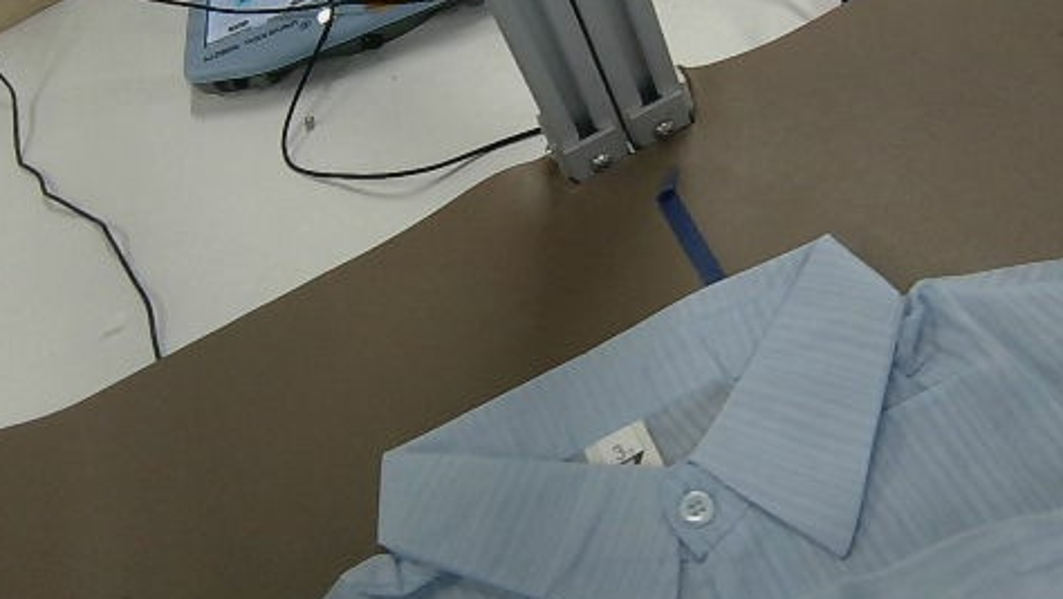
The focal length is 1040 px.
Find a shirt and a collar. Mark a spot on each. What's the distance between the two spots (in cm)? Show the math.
Shirt: pixel (842, 422), depth ≈ 37.1 cm
Collar: pixel (487, 505), depth ≈ 39.8 cm
Offset in the image plane ≈ 13.4 cm
Depth offset = 39.8 − 37.1 = 2.7 cm
Distance = √(offset in the image plane² + depth offset²) = √(13.4² + 2.7²) = 13.7 cm
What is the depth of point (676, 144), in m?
0.48
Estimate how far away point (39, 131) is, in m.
0.86
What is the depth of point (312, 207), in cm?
69.7
